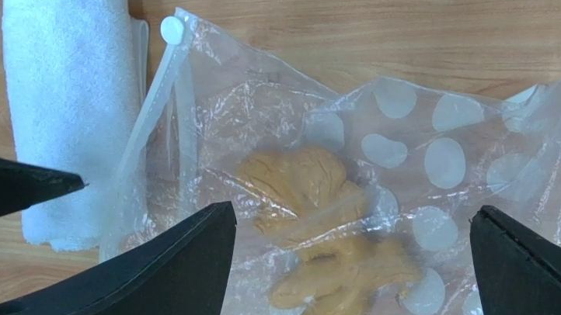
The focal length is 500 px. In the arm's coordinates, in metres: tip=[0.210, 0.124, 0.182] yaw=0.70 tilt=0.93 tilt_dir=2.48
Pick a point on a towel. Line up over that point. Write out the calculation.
Towel: at (72, 36)
Going straight down, the gripper lands at: (426, 192)
Error right in the picture ~ -0.214 m
Error up in the picture ~ 0.100 m
Picture right, in the arm's axes = (cos(yaw), sin(yaw)) = (cos(0.70), sin(0.70)) = (0.765, 0.644)
Picture up, in the arm's axes = (-sin(yaw), cos(yaw)) = (-0.644, 0.765)
Move = error right * picture right + error up * picture up = -0.214 * (0.765, 0.644) + 0.100 * (-0.644, 0.765) = (-0.228, -0.061) m
Target = tip + move = (0.210, 0.124) + (-0.228, -0.061) = (-0.018, 0.063) m
Length of the move = sqrt((-0.228)**2 + (-0.061)**2) = 0.236 m
Lined up already (within 0.02 m)? 0.236 >= 0.02, so no
